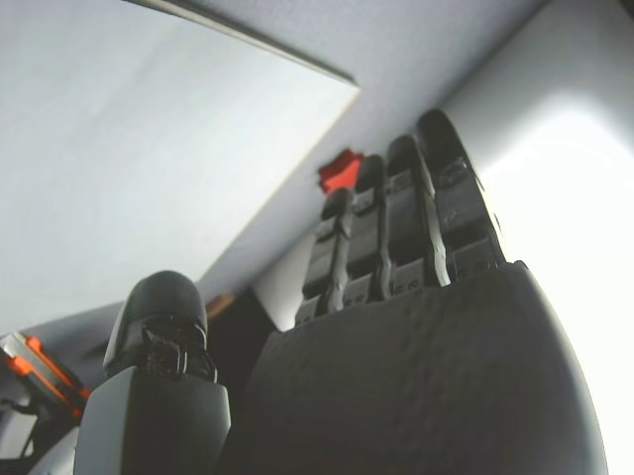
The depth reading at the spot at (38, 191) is 136 mm.
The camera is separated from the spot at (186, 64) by 127 mm.
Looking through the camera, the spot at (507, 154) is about 351 mm away.
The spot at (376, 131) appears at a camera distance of 312 mm.
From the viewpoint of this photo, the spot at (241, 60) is 141 mm away.
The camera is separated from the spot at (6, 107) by 100 mm.
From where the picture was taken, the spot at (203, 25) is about 117 mm away.
